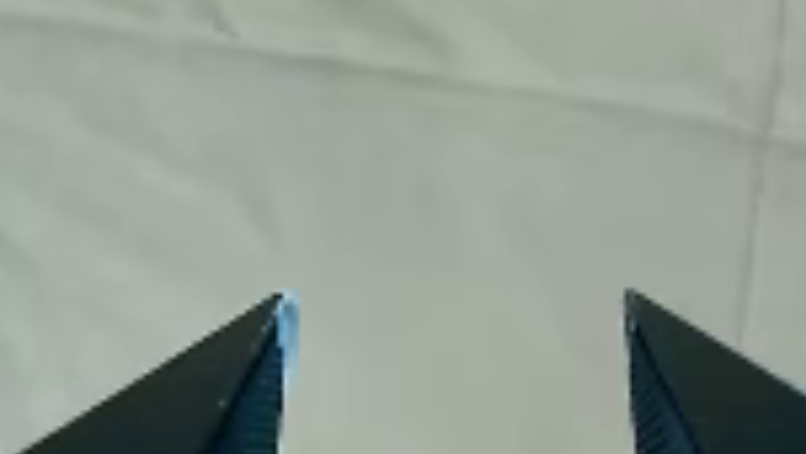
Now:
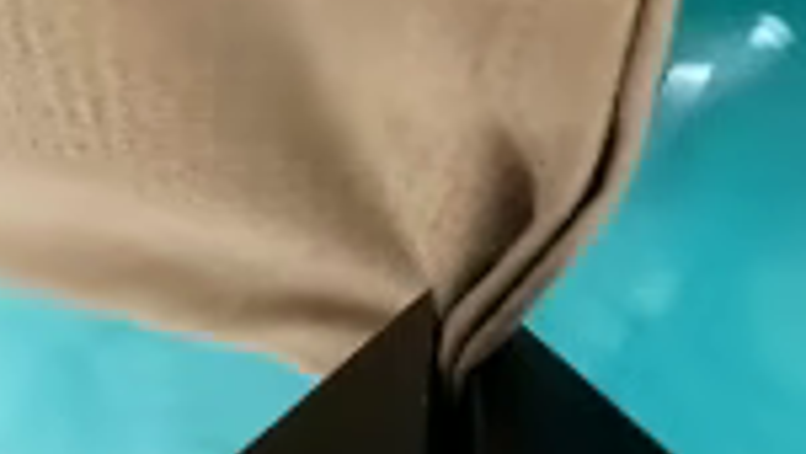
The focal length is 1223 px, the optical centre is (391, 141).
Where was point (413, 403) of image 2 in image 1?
on the gripper
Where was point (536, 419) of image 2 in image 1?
on the gripper
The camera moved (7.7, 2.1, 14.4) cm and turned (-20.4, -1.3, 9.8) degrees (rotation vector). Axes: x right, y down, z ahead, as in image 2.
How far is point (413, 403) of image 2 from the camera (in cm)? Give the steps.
In image 1: it moves with the camera, so can't triangulate
Depth by eye ~ 13.0 cm
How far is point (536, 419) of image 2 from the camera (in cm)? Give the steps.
In image 1: it moves with the camera, so can't triangulate
Depth by eye ~ 12.4 cm
